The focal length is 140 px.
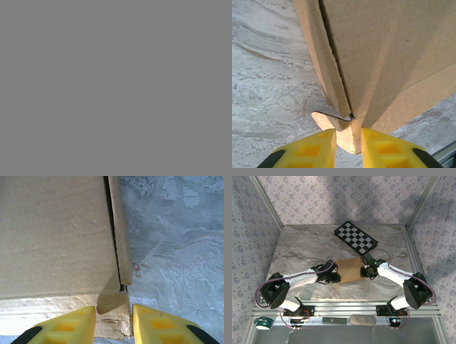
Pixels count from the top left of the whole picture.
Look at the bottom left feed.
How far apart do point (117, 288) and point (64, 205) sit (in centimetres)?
6.2

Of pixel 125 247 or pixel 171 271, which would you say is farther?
pixel 171 271

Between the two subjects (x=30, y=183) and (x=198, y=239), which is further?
(x=198, y=239)

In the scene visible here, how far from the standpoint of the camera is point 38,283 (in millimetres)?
99

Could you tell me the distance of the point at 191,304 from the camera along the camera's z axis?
12.2 cm

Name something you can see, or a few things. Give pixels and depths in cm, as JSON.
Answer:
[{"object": "box", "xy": [52, 232], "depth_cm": 8.9}]

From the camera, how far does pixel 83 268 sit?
0.294ft

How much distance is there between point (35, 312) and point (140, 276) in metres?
0.093

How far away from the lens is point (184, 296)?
121 mm

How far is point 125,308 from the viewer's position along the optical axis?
0.091 m

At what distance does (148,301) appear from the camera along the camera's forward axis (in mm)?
129

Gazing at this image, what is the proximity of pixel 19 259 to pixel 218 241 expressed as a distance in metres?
0.153

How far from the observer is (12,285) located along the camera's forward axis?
0.104m

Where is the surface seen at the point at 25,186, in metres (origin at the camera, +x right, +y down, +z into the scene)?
(-0.056, -0.047, 0.087)

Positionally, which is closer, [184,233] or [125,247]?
[125,247]

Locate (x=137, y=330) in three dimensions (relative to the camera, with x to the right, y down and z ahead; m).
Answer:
(0.014, 0.040, 0.077)

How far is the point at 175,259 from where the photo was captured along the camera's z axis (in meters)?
0.116

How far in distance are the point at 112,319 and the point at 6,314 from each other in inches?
3.56
